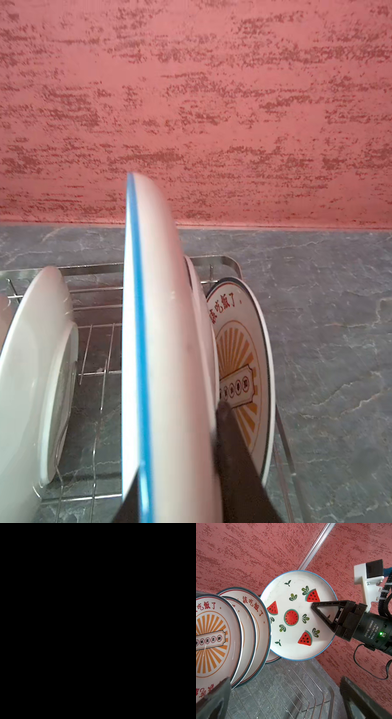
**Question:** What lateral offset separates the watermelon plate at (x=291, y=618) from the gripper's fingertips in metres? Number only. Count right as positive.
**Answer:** 0.017

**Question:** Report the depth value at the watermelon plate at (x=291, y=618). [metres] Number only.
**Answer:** 0.279

